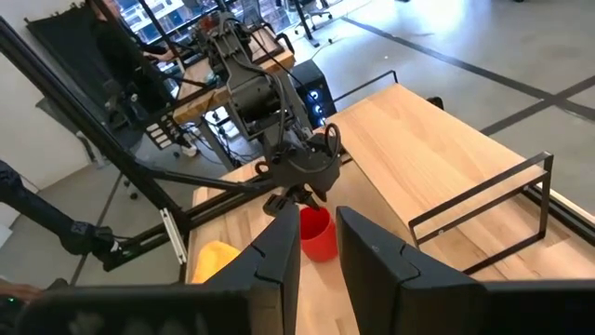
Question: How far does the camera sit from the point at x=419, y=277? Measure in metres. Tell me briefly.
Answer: 0.061 m.

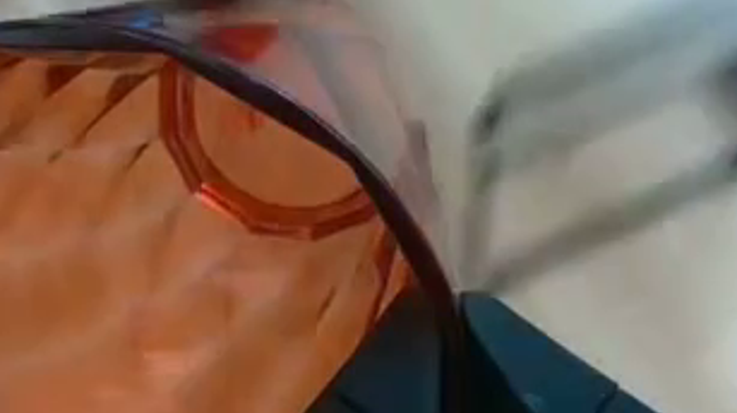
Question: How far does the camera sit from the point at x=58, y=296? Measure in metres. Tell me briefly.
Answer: 0.142 m.

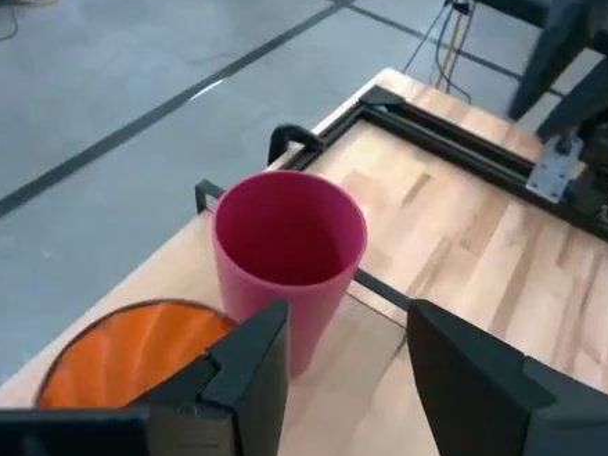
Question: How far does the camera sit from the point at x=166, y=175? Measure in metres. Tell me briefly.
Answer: 1.818 m.

